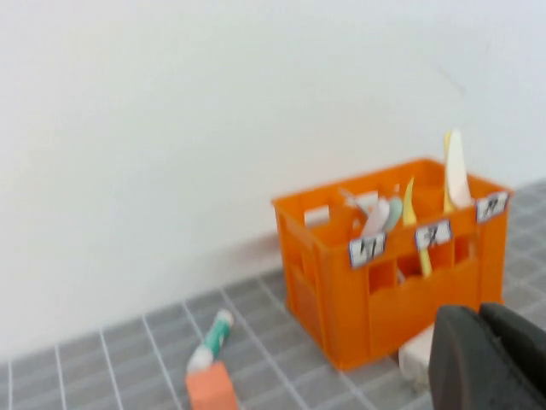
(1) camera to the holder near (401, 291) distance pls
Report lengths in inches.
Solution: 19.2
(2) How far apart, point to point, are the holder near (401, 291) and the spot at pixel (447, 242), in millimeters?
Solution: 65
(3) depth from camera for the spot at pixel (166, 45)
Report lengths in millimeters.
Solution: 547
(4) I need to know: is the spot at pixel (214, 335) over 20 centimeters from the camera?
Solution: yes
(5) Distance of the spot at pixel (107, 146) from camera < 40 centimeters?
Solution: no
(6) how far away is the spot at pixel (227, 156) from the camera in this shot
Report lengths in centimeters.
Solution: 61.7
